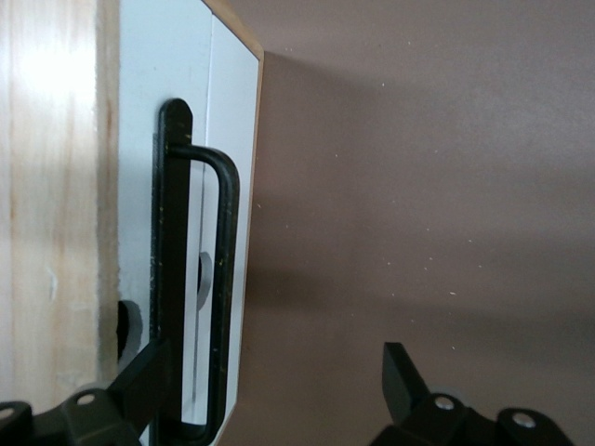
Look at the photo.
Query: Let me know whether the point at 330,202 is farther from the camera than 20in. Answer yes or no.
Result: no
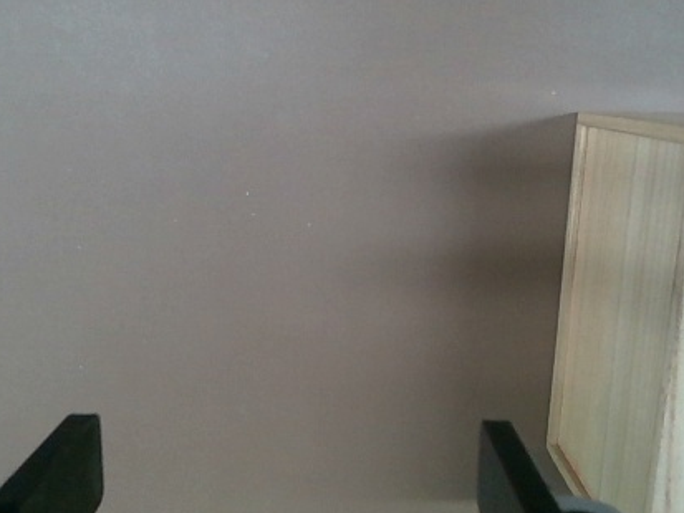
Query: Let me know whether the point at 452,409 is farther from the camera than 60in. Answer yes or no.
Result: no
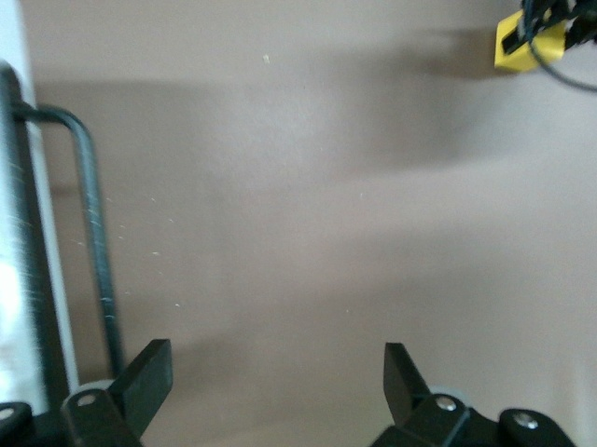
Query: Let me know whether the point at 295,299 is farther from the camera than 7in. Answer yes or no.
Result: yes
